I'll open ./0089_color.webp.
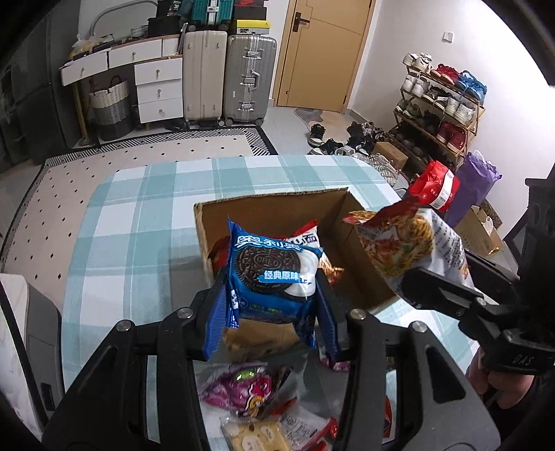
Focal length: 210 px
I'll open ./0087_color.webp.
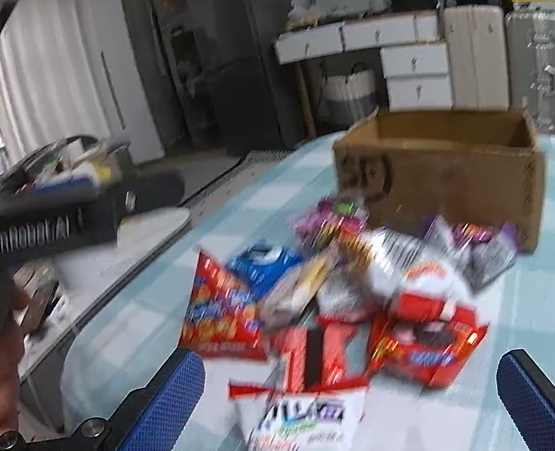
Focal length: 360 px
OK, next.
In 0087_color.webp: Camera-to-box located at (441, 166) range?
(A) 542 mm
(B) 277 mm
B
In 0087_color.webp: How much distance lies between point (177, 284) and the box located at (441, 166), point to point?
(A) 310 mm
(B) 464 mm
A
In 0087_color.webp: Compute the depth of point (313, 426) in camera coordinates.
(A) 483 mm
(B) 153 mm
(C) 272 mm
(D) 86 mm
B
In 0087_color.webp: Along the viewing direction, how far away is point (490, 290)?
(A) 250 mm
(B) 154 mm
A
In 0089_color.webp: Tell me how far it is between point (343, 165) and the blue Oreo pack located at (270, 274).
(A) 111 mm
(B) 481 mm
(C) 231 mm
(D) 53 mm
B
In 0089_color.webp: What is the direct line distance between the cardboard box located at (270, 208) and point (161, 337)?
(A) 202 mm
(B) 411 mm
A
